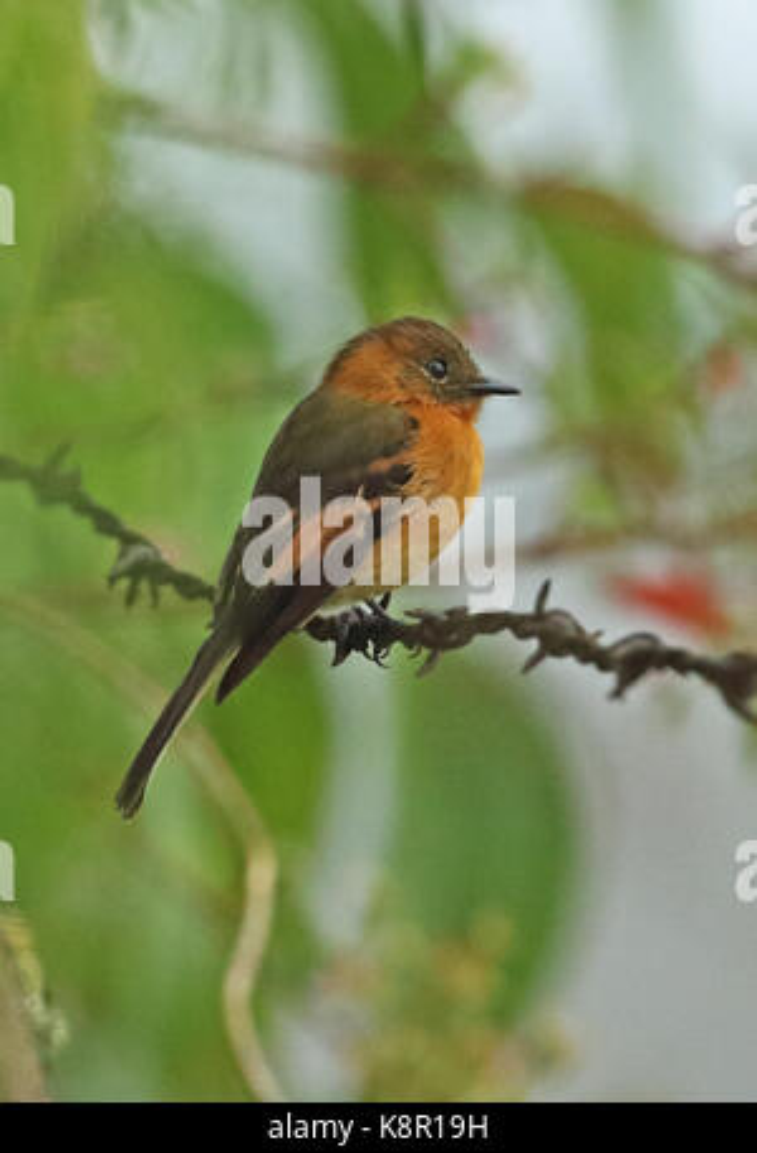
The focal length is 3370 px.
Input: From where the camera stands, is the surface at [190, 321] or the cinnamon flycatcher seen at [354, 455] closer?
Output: cinnamon flycatcher seen at [354, 455]
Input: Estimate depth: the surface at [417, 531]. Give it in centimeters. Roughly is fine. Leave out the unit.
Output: 70
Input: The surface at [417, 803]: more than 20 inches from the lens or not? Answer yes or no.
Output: Yes.
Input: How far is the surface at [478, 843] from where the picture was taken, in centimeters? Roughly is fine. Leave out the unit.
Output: 91
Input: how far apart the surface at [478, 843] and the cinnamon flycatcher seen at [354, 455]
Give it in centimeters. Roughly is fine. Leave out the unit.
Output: 24
